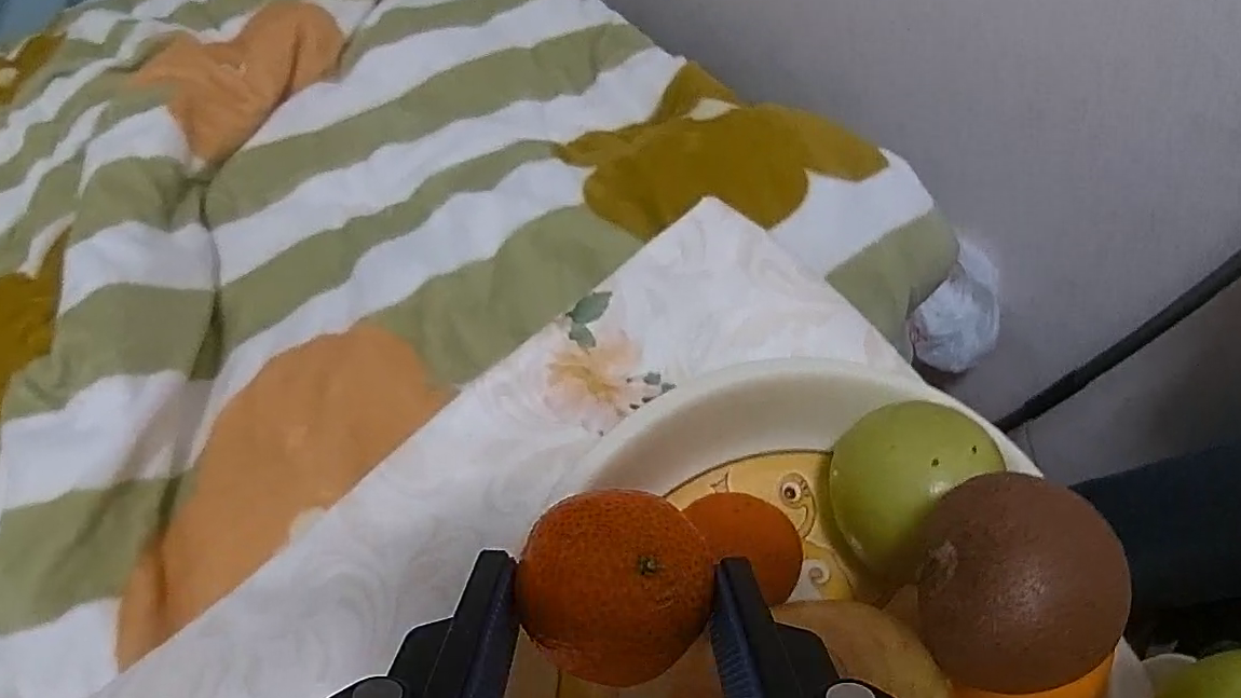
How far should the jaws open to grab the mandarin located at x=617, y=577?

Something like 3.3 cm.

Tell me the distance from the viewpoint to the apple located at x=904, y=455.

The apple located at x=904, y=455 sits about 16.9 cm away.

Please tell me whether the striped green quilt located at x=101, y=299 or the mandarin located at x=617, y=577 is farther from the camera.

Probably the striped green quilt.

